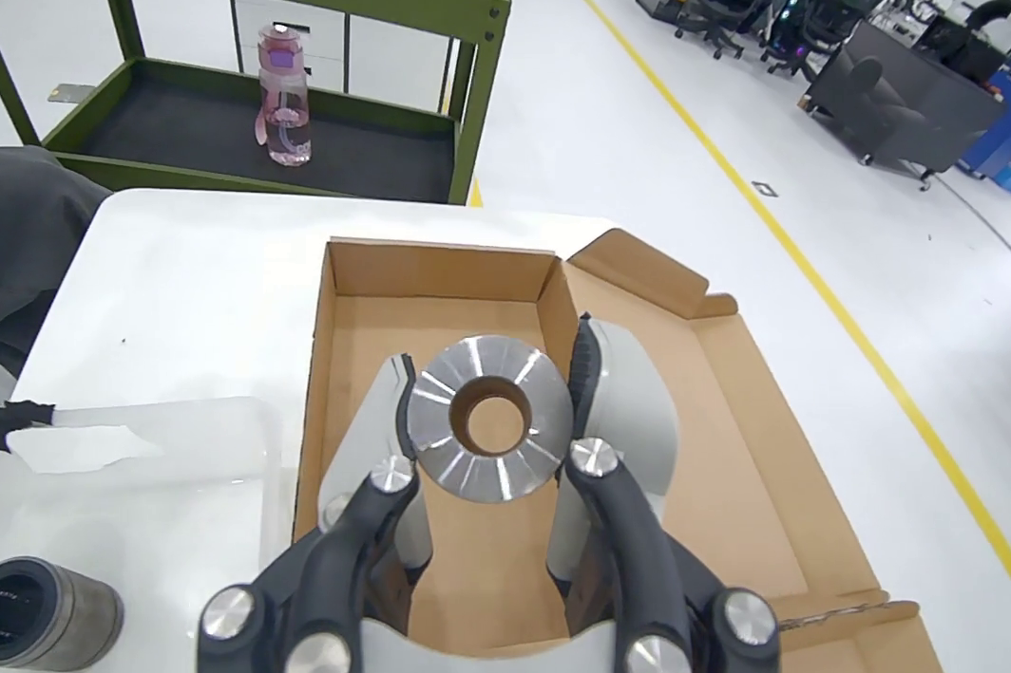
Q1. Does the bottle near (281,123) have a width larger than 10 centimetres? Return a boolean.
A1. False

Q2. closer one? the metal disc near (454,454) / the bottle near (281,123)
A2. The metal disc is closer to the camera.

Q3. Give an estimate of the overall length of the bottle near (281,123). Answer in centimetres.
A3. 22.2 centimetres.

